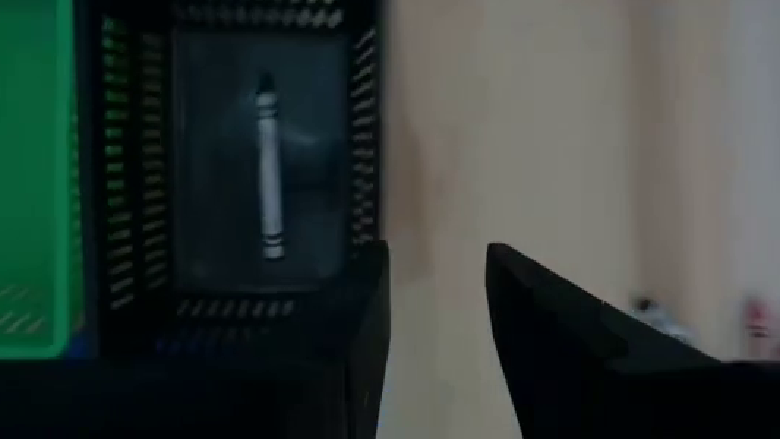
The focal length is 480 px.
The lateral move that lines the hand up with the black basket seen at x=226, y=145 is 0.090 m to the left.
In the pointing direction, the distance still to close between the jaws and the black basket seen at x=226, y=145 is 0.120 m.
